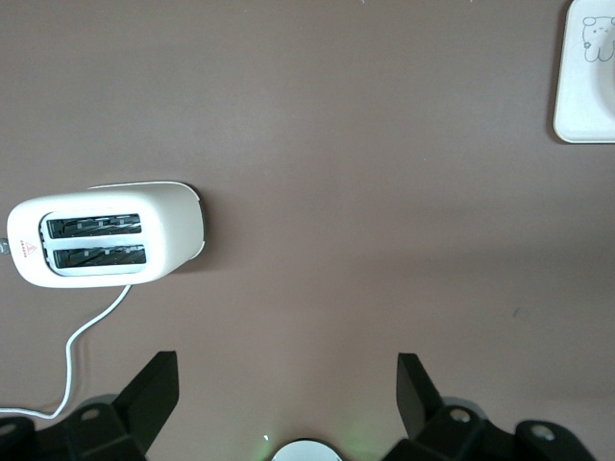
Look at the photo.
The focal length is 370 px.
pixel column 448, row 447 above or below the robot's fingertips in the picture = Below
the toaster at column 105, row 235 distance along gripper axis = 336 millimetres
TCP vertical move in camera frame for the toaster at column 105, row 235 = Up
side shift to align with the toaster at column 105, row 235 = 266 millimetres to the left
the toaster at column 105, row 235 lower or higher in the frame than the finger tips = Higher
